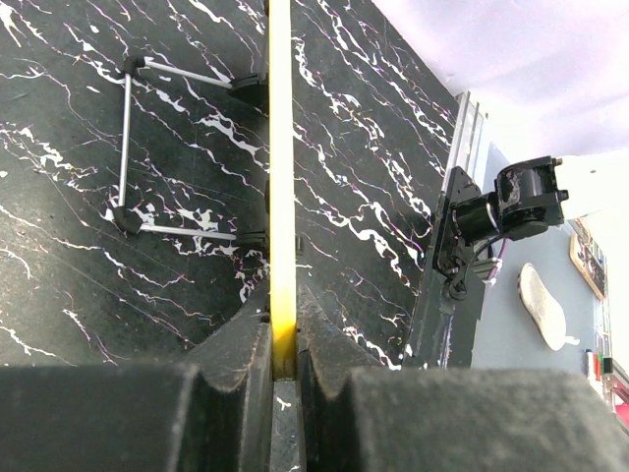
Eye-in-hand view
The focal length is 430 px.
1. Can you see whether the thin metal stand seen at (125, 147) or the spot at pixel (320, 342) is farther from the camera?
The thin metal stand seen at (125, 147) is farther.
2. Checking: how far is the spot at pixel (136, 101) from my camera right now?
Roughly 35.5 cm from the viewpoint.
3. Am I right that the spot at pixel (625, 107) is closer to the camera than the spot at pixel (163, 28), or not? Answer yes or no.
No.
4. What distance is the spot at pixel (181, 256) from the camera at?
Roughly 34.6 cm.
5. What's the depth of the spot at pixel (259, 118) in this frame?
Roughly 44.2 cm.
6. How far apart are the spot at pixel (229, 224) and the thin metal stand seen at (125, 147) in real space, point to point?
It comes to 10.9 cm.
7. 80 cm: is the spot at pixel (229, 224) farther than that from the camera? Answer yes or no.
No.
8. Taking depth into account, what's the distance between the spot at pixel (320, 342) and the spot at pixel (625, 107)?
Somewhere around 84.9 cm.
